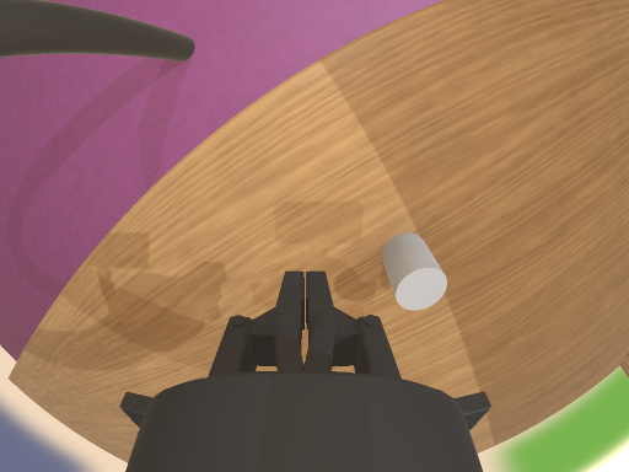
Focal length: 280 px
Compute the depth of the cylinder at pixel 413,272 in camera coordinates. roughly 0.173 meters
How far is the surface at 407,27 from me, looking through this camera? roughly 0.140 meters
Compare the surface at 516,159 with the surface at 222,111: which one is closer to the camera? the surface at 516,159
Can you tell how far the surface at 297,151 is from the camera? roughly 0.183 meters
Find which of the surface at 221,143 and the surface at 58,360 lies farther from the camera. the surface at 58,360
